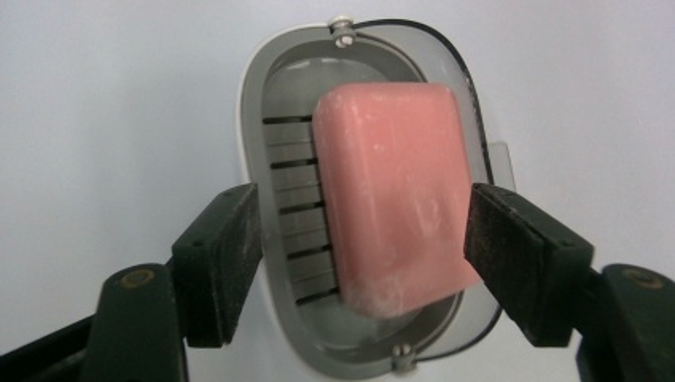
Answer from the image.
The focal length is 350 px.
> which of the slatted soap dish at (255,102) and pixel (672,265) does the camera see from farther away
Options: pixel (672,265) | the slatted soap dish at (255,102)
pixel (672,265)
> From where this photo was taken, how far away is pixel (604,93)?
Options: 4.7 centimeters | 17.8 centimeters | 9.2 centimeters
17.8 centimeters
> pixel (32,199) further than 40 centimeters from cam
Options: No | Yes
No
